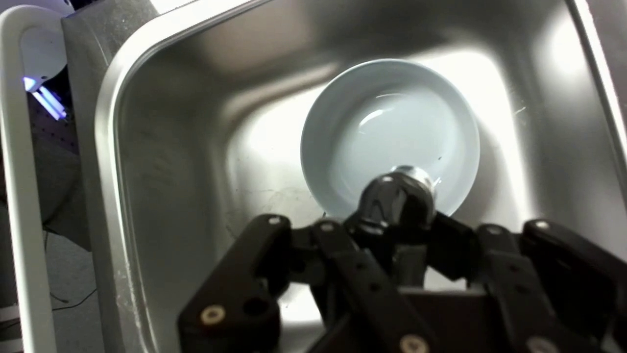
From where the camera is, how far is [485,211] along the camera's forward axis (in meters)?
0.397

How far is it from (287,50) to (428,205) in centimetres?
34.6

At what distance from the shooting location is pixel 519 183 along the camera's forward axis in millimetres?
385

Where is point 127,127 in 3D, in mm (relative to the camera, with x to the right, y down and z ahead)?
(-198, -52, 378)

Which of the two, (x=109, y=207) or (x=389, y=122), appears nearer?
(x=109, y=207)

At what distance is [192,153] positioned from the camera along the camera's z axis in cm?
46.0

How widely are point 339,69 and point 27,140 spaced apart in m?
0.336

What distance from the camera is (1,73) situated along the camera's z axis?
13.15 inches

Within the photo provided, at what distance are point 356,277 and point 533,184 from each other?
35.8 cm

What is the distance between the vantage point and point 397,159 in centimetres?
43.0

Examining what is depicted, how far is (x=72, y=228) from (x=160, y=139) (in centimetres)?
30.8

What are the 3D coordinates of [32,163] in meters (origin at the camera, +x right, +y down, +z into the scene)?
(-0.267, -0.012, 0.339)

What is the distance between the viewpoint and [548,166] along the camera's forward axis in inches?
14.17

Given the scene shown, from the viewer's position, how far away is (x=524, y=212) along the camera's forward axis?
38.3cm

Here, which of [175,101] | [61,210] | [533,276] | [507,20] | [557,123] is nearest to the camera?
[533,276]

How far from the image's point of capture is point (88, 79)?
0.384m

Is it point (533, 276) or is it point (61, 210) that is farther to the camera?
point (61, 210)

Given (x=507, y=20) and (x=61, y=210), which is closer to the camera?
(x=507, y=20)

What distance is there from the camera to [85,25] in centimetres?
39.3

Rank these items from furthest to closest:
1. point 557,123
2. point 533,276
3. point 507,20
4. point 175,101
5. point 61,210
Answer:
point 61,210
point 175,101
point 507,20
point 557,123
point 533,276

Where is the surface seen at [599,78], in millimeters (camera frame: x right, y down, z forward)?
(182, -63, 231)

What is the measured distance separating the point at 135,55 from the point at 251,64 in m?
0.129

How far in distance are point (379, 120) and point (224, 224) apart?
24.4 centimetres
